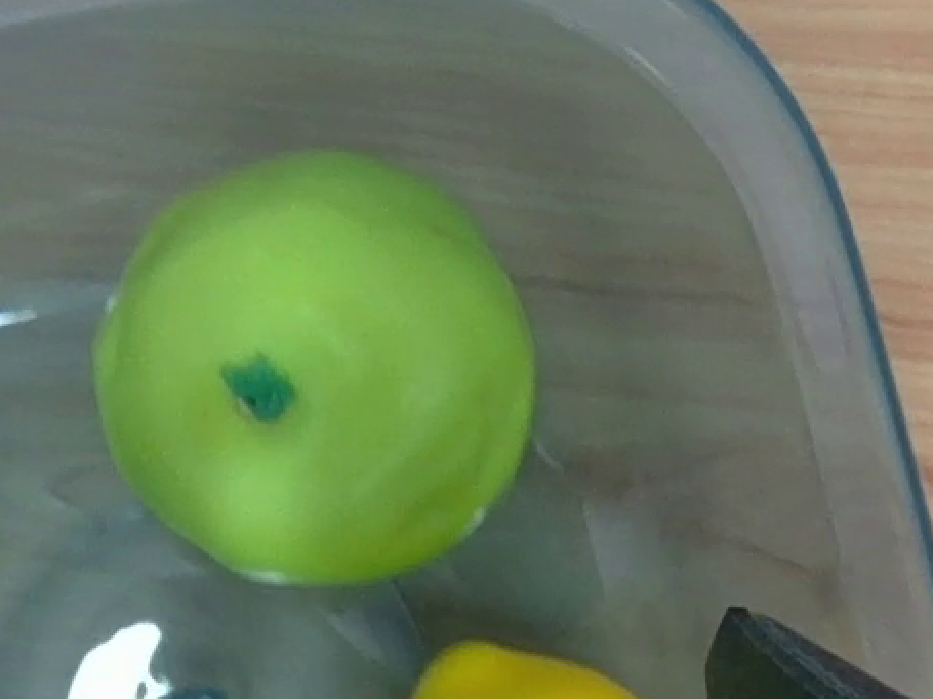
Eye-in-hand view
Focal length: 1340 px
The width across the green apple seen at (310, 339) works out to 7.5 cm.
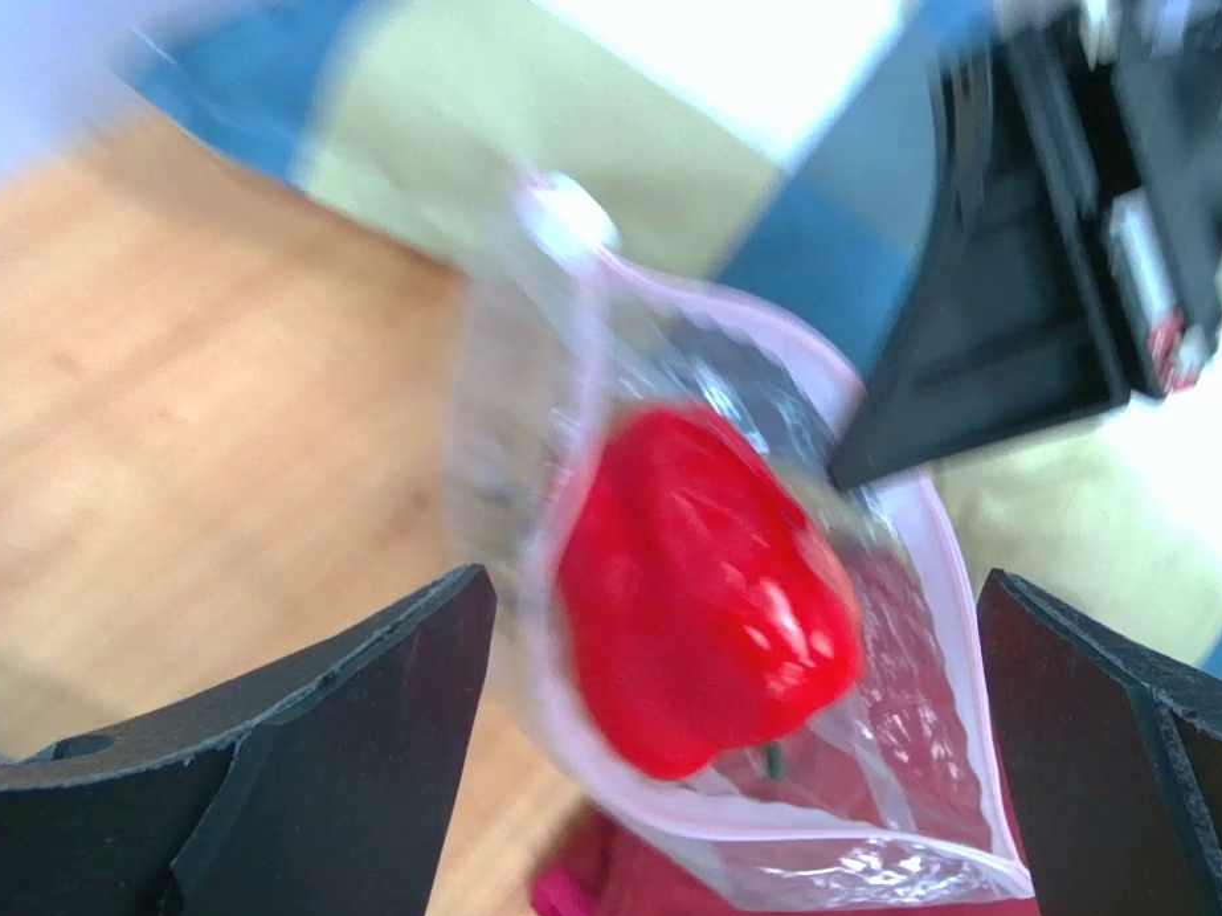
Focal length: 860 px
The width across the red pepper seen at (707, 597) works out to 7.1 cm.
